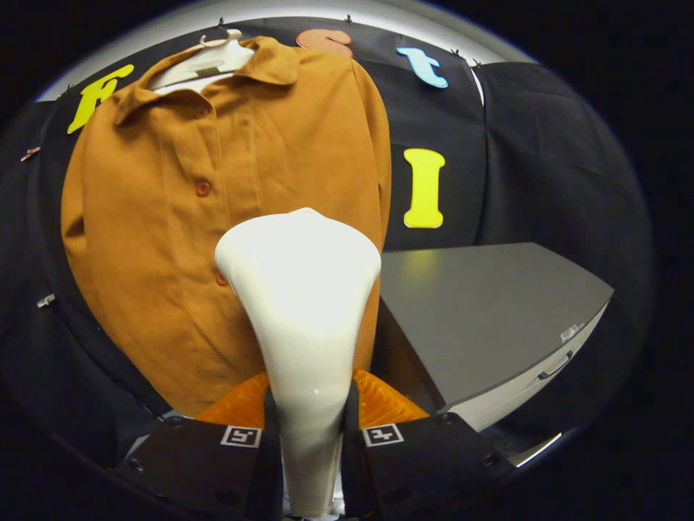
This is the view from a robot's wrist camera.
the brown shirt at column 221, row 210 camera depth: 19.6 cm
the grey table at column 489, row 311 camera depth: 24.1 cm
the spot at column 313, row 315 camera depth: 10.7 cm
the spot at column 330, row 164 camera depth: 21.8 cm
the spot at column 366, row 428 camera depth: 6.6 cm
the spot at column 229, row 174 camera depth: 19.1 cm
